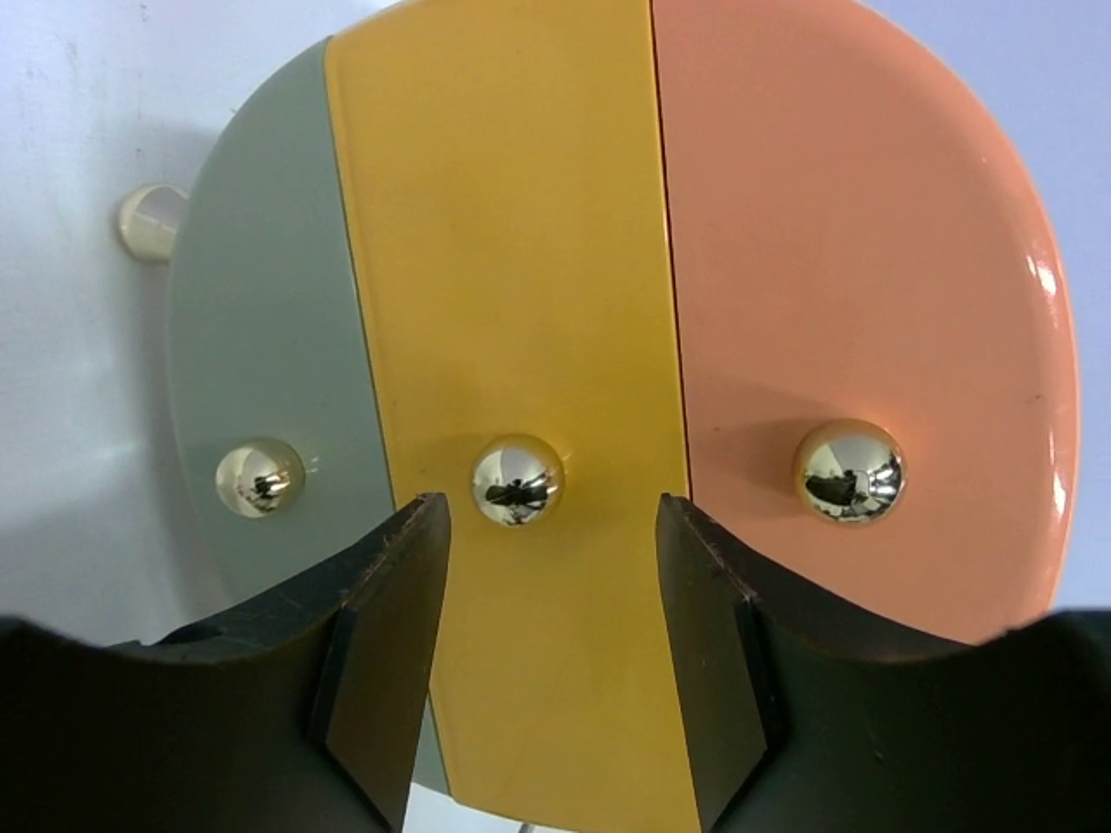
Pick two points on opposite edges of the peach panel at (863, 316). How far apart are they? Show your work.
Real size ~ 7.5 cm
Endpoints: (680, 332), (1067, 299)
Apparent size = sqrt((1067 - 680)**2 + (332 - 299)**2) = 388 px
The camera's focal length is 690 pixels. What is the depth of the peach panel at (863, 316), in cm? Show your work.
Distance = focal length * real size / apparent size = 690 * 7.5 / 388 = 13.3 cm
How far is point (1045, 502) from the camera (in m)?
0.139
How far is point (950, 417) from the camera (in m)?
0.140
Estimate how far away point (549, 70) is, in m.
0.148
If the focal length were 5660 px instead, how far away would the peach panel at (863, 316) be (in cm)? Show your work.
Distance = focal length * real size / apparent size = 5660 * 7.5 / 388 = 109.4 cm
